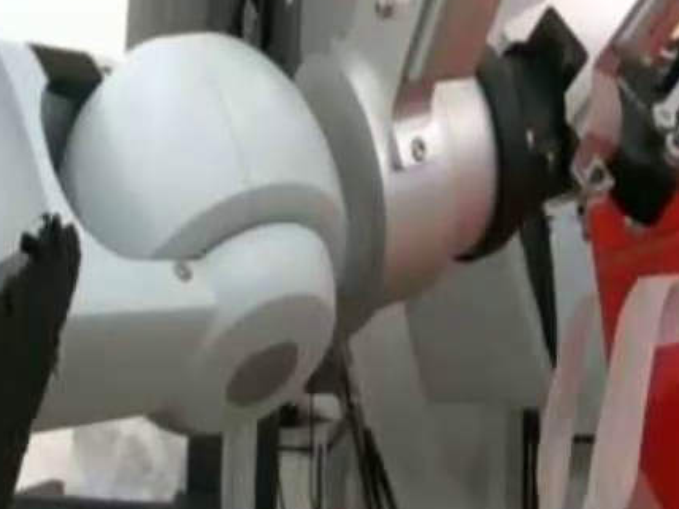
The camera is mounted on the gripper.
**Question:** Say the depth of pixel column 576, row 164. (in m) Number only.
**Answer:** 0.316

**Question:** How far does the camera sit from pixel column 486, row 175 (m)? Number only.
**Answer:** 0.315

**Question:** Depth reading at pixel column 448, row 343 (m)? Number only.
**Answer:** 2.173

